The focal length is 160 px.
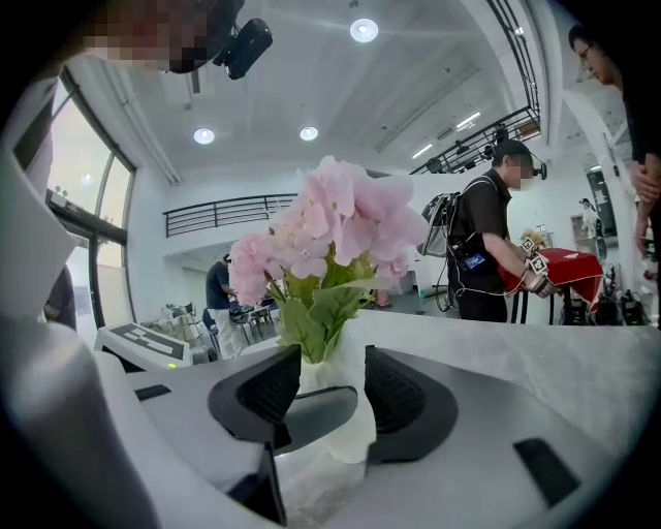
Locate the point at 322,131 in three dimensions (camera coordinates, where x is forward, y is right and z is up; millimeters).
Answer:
(4347, -280, 4811)

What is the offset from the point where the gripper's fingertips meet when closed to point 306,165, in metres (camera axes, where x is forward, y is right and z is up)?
(4.599, -0.833, 3.629)

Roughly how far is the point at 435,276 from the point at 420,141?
19.714ft

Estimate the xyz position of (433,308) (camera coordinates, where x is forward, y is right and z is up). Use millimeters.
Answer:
(2288, 1704, -631)

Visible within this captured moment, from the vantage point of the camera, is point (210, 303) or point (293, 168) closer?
point (210, 303)

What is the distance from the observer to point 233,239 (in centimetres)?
363.6

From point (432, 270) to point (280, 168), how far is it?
5209mm

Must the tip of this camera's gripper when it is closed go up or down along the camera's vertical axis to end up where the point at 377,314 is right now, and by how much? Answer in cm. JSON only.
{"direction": "down", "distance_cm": 16.3}

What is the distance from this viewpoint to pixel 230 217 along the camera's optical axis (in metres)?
3.773

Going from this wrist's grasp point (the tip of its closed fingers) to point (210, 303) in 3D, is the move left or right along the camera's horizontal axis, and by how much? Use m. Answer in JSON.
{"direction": "left", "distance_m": 1.468}

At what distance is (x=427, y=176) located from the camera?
8.953 feet

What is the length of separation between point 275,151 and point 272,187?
1.366 m

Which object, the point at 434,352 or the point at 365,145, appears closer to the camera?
the point at 434,352

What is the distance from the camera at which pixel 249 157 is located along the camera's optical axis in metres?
3.945

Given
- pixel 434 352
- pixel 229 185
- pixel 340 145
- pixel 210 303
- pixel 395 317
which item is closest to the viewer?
pixel 434 352

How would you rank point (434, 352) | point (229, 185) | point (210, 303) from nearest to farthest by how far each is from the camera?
1. point (434, 352)
2. point (210, 303)
3. point (229, 185)

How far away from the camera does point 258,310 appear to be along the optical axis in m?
2.007

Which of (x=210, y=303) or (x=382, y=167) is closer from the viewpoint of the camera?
(x=210, y=303)

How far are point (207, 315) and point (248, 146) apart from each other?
503.4 cm

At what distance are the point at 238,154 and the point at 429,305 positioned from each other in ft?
21.081

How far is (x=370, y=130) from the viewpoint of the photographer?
14.807ft

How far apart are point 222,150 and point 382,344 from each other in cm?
612.6

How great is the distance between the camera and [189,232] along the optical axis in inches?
125.36

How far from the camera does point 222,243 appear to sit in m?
3.566

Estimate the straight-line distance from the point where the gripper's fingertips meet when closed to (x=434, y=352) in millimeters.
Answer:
388

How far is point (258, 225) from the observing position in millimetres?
3892

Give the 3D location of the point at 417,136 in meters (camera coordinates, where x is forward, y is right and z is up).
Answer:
(4.646, 3.500, 5.386)
